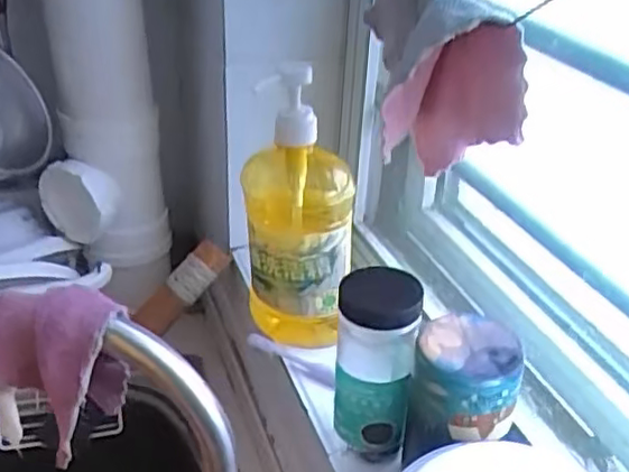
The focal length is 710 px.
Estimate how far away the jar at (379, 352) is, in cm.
53.3
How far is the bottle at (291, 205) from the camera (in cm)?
65.1
